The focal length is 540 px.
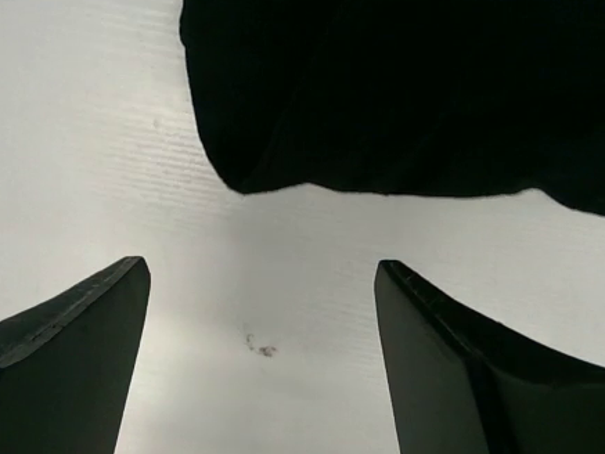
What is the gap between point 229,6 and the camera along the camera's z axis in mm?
165

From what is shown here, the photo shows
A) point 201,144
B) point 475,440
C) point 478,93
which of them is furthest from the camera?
point 201,144

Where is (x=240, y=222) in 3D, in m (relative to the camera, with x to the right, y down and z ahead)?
(-0.025, -0.002, 0.216)

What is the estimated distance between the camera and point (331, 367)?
25.3 centimetres

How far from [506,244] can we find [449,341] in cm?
14.4

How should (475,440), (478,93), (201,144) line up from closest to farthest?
(475,440)
(478,93)
(201,144)

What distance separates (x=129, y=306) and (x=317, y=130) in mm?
83

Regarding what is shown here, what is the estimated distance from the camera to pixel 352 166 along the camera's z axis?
0.608 ft

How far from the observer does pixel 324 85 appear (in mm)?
172

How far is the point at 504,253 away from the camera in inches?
8.77

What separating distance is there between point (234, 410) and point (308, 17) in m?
0.190

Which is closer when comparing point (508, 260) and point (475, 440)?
point (475, 440)

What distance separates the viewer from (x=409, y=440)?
0.113m

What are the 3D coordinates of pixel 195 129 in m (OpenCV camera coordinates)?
(-0.039, -0.036, 0.196)

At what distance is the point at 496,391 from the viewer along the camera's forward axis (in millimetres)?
68

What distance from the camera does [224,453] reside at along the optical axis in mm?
284

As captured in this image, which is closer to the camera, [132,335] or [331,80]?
[132,335]

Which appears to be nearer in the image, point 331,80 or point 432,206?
point 331,80

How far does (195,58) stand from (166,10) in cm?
1.9

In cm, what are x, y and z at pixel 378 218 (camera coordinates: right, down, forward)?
(3.0, -0.4, 21.5)

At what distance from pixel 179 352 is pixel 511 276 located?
15.0cm

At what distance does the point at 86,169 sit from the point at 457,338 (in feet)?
0.536

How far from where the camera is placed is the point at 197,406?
267 millimetres
